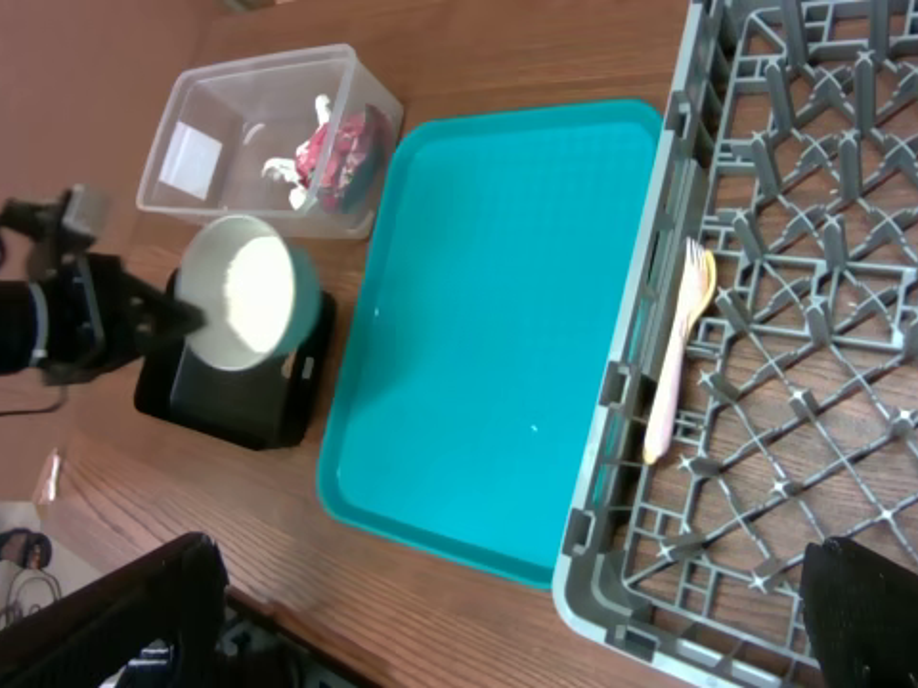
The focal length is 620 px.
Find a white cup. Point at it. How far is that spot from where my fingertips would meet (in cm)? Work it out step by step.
Where the fingertips would meet: at (511, 568), depth ≈ 9.5 cm
White cup: at (247, 279), depth ≈ 52.4 cm
Ahead = object depth - fingertip depth = 52.4 - 9.5 = 42.9 cm
Right of the fingertips ≈ -22.4 cm
Down from the fingertips ≈ -8.6 cm
Distance = sqrt(ahead^2 + right^2 + down^2) = sqrt(42.9^2 + (-22.4)^2 + (-8.6)^2) = 49.2 cm
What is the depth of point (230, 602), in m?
0.635
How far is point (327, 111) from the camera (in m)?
0.689
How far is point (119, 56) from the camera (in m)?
0.892
